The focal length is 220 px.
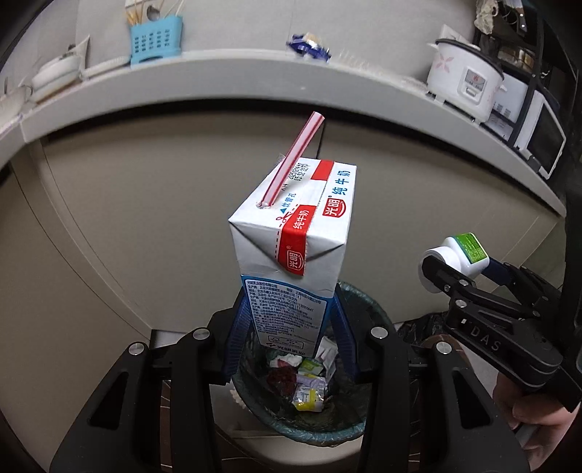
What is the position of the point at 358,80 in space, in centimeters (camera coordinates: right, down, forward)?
(6.2, -14.1, 15.5)

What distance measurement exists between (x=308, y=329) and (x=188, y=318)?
1.832ft

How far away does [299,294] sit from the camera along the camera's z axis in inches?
3.50

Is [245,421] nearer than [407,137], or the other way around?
[407,137]

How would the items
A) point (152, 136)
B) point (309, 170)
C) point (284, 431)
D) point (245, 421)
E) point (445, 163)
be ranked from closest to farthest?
point (309, 170)
point (152, 136)
point (284, 431)
point (445, 163)
point (245, 421)

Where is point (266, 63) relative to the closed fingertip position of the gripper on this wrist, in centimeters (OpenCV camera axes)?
(-1.8, -17.8, 1.0)

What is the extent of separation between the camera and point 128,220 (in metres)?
0.27

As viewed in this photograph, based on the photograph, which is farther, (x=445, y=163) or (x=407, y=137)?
(x=445, y=163)

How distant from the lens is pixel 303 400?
41.4cm

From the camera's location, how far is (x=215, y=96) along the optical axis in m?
0.16

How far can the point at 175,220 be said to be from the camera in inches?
11.17

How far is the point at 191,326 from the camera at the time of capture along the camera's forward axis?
23.53 inches

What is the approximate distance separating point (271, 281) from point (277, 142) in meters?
0.17

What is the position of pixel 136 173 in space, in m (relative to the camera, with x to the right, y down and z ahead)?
(-0.184, -0.080, 0.216)

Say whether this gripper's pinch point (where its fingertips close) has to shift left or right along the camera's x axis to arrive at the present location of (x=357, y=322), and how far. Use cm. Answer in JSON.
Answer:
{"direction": "right", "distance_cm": 2.7}

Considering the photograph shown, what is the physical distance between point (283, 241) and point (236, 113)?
175 mm

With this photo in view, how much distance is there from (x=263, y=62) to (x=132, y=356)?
206 mm

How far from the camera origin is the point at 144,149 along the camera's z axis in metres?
0.20

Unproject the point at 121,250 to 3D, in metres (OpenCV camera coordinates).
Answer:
(-0.298, 0.020, 0.318)

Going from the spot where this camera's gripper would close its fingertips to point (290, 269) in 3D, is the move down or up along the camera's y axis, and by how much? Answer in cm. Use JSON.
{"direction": "up", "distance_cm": 2.4}

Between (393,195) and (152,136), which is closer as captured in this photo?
(152,136)

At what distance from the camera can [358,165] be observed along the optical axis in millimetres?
246

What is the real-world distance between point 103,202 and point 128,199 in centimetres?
4.9

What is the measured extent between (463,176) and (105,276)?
71.5 centimetres

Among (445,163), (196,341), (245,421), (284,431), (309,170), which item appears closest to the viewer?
(196,341)

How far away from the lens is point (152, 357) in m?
0.07

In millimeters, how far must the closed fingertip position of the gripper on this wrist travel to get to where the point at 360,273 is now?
329
